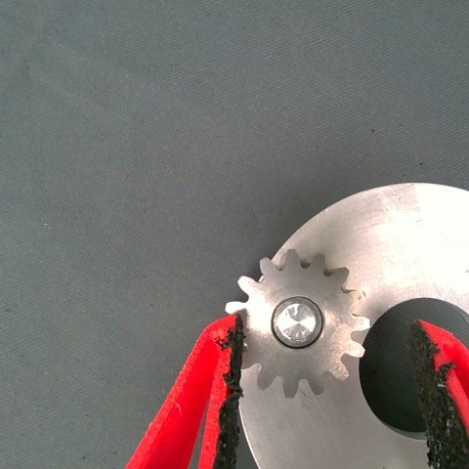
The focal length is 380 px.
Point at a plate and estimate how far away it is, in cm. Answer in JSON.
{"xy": [441, 245], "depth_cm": 13.8}
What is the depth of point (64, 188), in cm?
13.9
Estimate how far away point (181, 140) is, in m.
0.146
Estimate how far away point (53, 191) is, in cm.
13.9
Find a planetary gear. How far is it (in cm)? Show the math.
Pixel: (298, 322)
Opposite edges: (280, 267), (322, 392)
Size in the image = √((322 - 280)² + (392 - 267)²) = 132 px
Real size ≈ 3.3 cm
Distance from the camera = focal length × real size / size in the image = 380 × 3.3 / 132 = 9.5 cm
